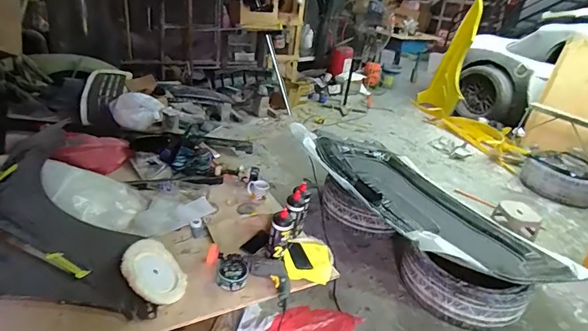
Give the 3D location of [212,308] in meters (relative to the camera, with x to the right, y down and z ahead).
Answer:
(-0.295, 0.513, 1.426)

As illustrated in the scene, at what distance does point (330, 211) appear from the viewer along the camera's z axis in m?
2.621

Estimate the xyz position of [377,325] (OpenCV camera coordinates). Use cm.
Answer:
(40.4, 77.7, 194.2)

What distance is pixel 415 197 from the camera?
2.451m

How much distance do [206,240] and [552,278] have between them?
155.2 cm

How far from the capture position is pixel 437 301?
6.555 feet

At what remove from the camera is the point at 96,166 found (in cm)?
210.7

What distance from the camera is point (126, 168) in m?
2.138

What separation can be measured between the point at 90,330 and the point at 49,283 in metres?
0.205

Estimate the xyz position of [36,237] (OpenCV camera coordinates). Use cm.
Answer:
(-91.9, 25.8, 139.5)

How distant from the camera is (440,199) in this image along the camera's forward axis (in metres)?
2.518

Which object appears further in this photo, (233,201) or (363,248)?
(363,248)

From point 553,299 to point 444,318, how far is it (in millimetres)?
662

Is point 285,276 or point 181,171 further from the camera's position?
point 181,171

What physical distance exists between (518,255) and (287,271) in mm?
1193

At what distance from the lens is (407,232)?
1.841 m

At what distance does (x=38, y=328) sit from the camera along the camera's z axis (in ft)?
3.942

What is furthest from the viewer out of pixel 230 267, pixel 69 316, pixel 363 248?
pixel 363 248

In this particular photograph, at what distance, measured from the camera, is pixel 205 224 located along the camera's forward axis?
1801 mm

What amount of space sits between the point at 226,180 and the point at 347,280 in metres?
0.862

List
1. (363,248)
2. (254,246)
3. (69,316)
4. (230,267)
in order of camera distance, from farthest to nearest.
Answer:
(363,248)
(254,246)
(230,267)
(69,316)
